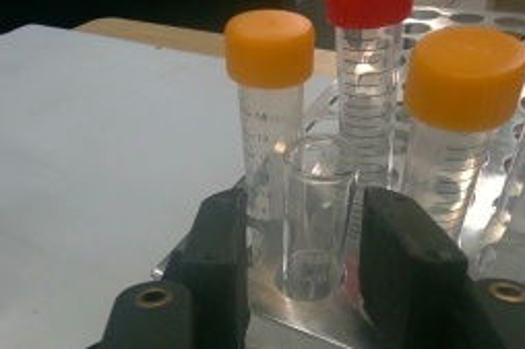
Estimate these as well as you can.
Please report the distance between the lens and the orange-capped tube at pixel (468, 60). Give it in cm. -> Its depth is about 7.9 centimeters.
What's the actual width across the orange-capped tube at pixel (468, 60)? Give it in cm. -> Best guess: 1.8 centimeters.
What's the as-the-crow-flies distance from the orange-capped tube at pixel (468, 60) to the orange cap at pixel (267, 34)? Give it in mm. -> Around 42 millimeters, point to point.
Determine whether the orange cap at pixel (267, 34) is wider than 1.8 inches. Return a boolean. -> False
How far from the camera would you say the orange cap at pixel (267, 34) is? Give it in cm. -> The camera is 9.8 centimeters from the orange cap at pixel (267, 34).
